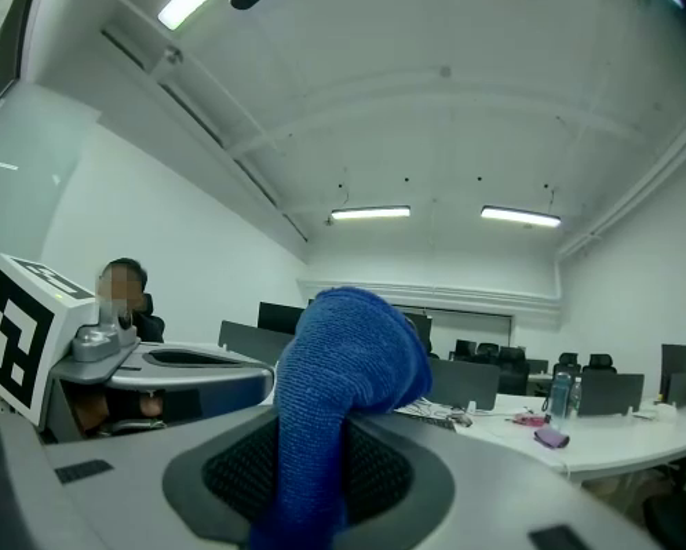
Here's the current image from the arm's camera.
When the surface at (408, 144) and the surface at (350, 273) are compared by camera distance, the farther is the surface at (350, 273).
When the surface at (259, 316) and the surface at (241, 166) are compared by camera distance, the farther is the surface at (241, 166).
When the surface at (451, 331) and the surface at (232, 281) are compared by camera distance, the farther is the surface at (451, 331).
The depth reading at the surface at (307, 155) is 2.8 m.
